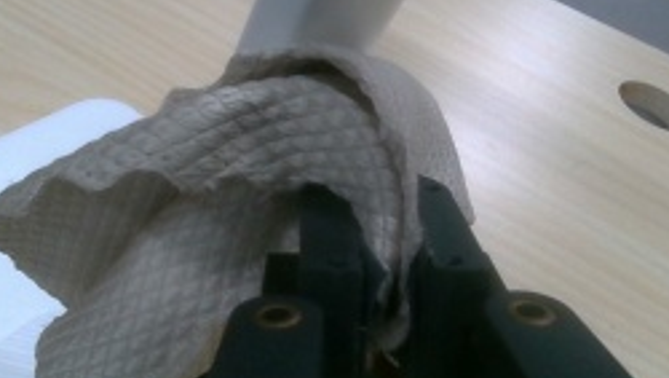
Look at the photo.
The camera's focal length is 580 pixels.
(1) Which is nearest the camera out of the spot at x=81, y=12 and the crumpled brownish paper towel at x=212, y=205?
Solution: The crumpled brownish paper towel at x=212, y=205.
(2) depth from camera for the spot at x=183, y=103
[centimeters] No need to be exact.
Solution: 9 centimeters.
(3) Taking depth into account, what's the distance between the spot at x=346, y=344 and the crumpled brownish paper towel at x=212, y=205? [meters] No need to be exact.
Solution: 0.03 meters.
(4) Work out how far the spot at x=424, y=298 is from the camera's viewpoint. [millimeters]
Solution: 75 millimeters.
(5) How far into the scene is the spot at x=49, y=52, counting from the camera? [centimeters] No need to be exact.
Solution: 27 centimeters.
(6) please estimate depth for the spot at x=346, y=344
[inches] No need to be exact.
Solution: 3 inches.
